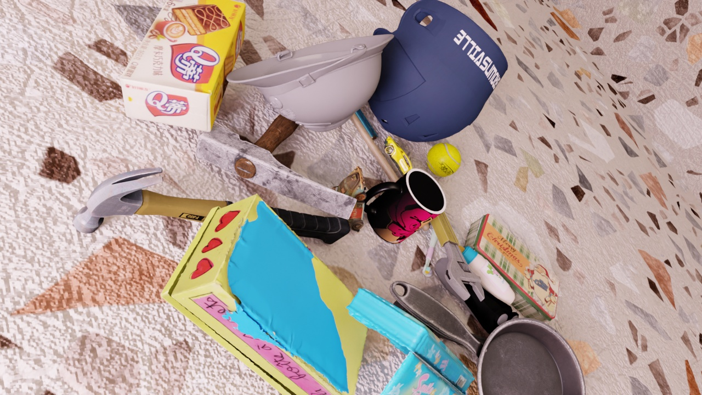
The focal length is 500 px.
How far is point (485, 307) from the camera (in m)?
0.79
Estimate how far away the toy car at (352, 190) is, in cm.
73.6
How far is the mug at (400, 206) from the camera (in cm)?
78.7
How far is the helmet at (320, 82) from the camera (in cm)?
72.5
